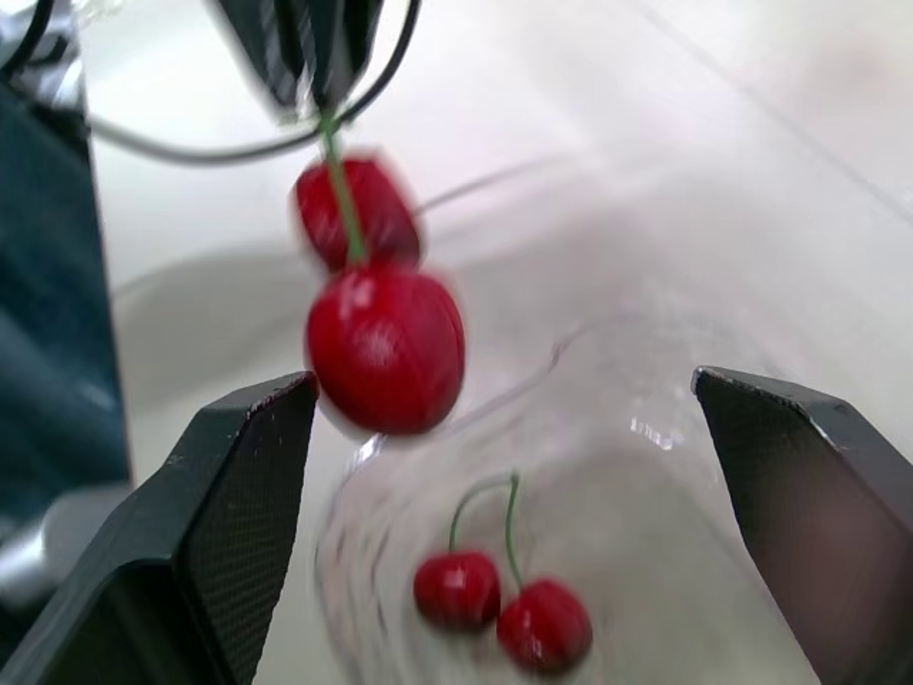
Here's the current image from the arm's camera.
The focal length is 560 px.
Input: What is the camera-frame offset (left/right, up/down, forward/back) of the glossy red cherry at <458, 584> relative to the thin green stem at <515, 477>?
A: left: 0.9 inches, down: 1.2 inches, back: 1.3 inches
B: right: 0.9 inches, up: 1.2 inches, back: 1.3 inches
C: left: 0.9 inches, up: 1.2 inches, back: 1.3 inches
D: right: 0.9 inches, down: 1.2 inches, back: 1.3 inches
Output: A: left: 0.9 inches, down: 1.2 inches, back: 1.3 inches
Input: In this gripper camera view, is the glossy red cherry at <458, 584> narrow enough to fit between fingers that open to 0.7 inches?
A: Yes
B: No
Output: B: No
